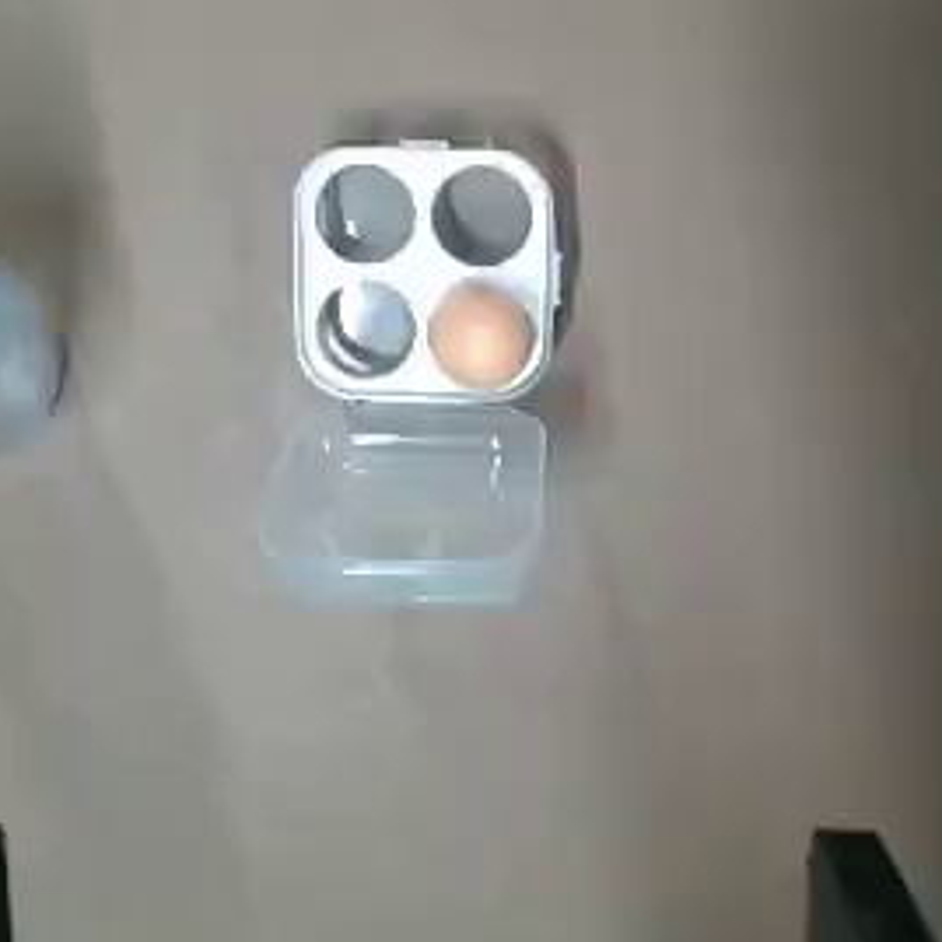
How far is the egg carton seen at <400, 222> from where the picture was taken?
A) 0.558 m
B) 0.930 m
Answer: A
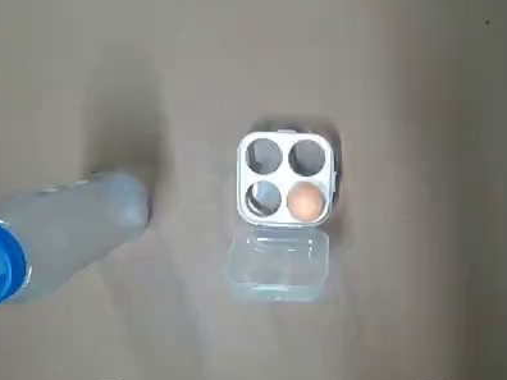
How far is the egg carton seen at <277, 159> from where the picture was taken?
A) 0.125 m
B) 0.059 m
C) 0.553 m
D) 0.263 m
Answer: C
